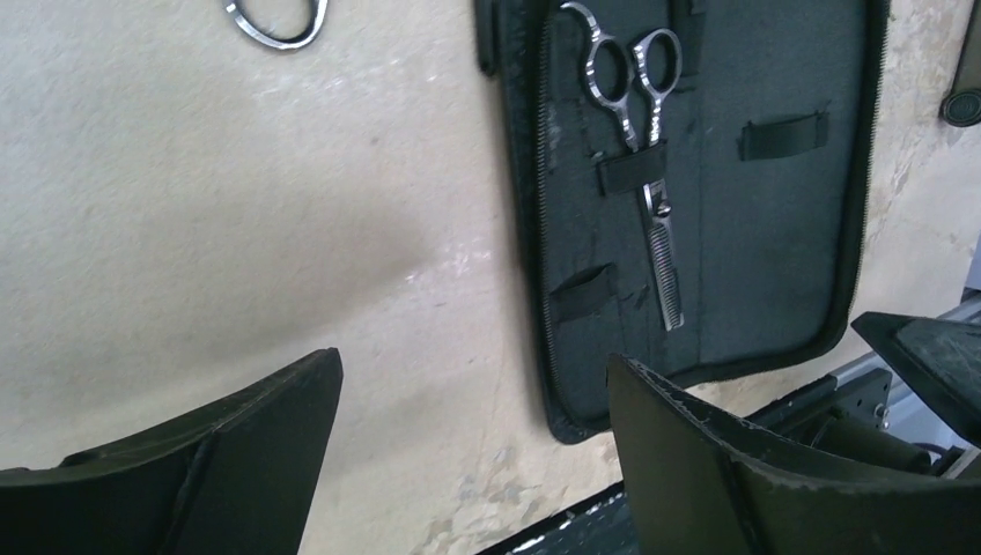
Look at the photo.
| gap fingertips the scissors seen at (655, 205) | 12.8 centimetres |
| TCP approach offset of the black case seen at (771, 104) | 14.0 centimetres |
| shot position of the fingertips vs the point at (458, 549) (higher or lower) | higher |
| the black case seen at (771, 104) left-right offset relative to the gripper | right 13.9 centimetres |
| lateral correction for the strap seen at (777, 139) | right |
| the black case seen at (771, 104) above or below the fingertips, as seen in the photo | above |
